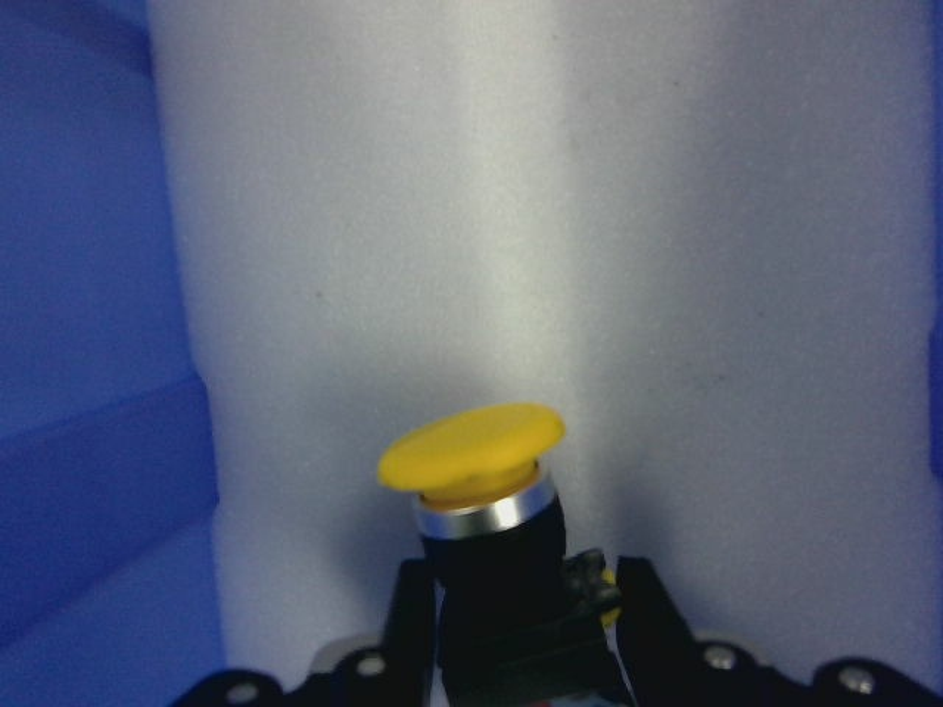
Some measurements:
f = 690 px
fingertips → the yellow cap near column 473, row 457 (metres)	0.050
